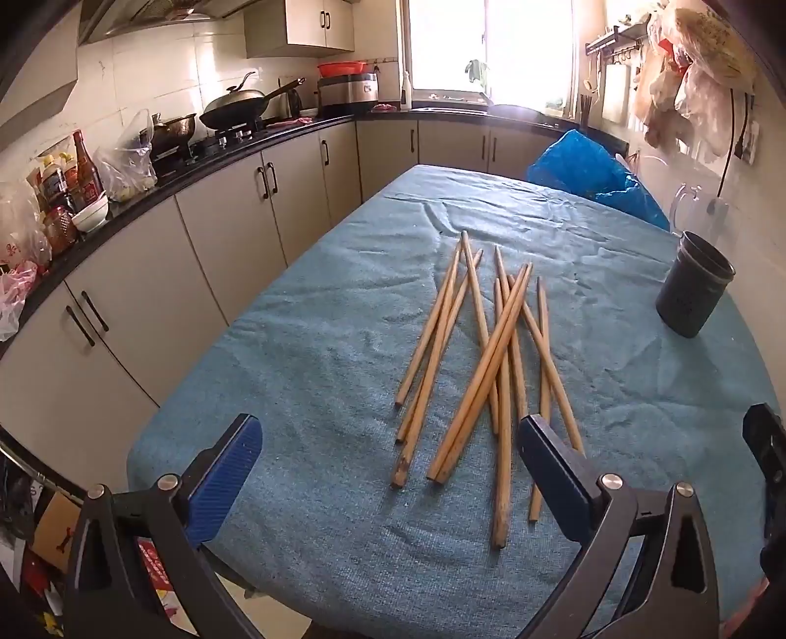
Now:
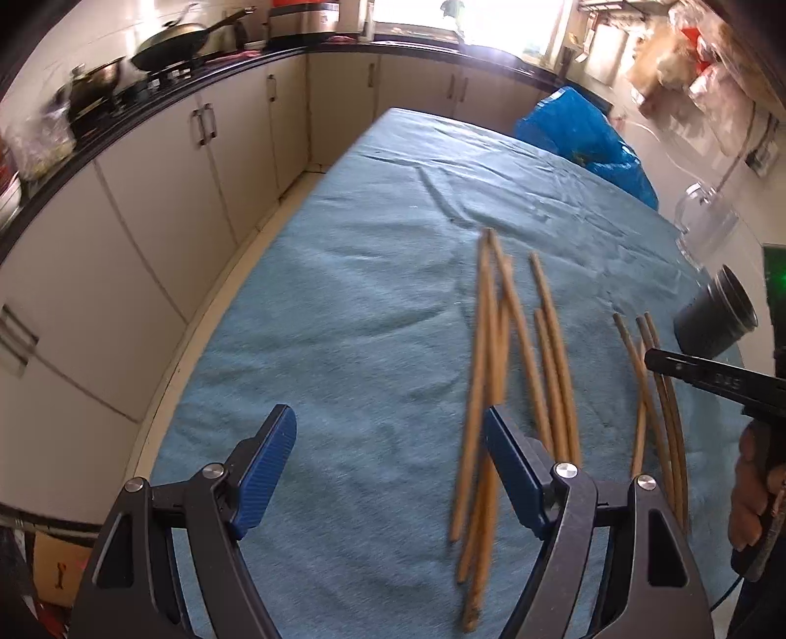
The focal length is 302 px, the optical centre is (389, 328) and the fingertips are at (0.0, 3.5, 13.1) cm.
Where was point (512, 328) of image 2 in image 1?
[470, 288]
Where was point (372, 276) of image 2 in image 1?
[375, 261]
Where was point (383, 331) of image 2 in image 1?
[375, 287]
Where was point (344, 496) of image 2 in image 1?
[325, 365]
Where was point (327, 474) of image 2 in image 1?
[318, 353]
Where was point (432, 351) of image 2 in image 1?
[406, 298]
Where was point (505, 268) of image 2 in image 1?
[470, 254]
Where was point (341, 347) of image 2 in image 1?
[344, 292]
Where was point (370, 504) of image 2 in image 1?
[342, 372]
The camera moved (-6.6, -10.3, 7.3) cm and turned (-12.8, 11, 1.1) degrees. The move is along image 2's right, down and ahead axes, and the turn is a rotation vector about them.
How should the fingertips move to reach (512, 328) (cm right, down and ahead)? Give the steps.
Same point in image 1: (470, 288)
Lens distortion: small
Without the rotation = (470, 288) rotated by (12.8, -11, -1.1) degrees = (411, 217)
Disparity in y = 217 - 328 = -111 px
Pixels from centre = 217 - 328 = -111 px
Depth = (focal length · move down - pixels from centre · move ahead) / disparity = (302 · (-10.3) - (-111) · 7.3) / (-111) = (-3110.6 - (-810.3)) / (-111) = -2300.3 / (-111) = 20.7 cm
Right of the camera ≈ 8.9 cm
Down from the camera ≈ 0.0 cm
From the fingertips = (right, down, depth) - fingertips = (8.9, 0.0, 20.7) - (0.0, 3.5, 13.1) = (8.9, -3.5, 7.6) cm
Between the fingers? no
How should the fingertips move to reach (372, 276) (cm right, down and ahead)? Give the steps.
Same point in image 1: (375, 261)
Lens distortion: small
Without the rotation = (375, 261) rotated by (12.8, -11, -1.1) degrees = (310, 183)
Disparity in y = 183 - 276 = -93 px
Pixels from centre = 183 - 328 = -145 px
Depth = (focal length · move down - pixels from centre · move ahead) / disparity = (302 · (-10.3) - (-145) · 7.3) / (-93) = (-3110.6 - (-1058.5)) / (-93) = -2052.1 / (-93) = 22.1 cm
Right of the camera = (x - centre x) · depth / focal length = (372 - 389) · 22.1 / 302 = -1.2 cm
Down from the camera = (y - centre y) · depth / focal length = (276 - 328) · 22.1 / 302 = -3.8 cm
From the fingertips = (right, down, depth) - fingertips = (-1.2, -3.8, 22.1) - (0.0, 3.5, 13.1) = (-1.2, -7.3, 9.0) cm
Between the fingers? no
